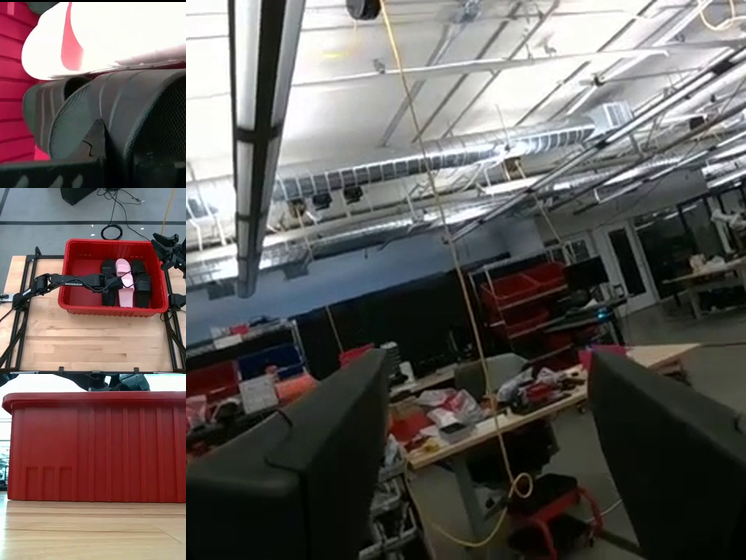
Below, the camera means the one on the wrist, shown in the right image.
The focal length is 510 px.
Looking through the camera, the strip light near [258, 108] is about 1.8 m away.
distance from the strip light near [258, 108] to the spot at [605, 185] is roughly 4.8 m
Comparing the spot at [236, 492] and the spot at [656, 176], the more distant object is the spot at [656, 176].
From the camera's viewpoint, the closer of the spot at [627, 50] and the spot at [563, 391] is the spot at [563, 391].
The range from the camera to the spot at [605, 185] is 5.9 m.
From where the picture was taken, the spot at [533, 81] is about 4.2 m away.
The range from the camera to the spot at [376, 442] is 0.1 m.
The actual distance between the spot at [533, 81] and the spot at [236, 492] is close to 4.5 m.
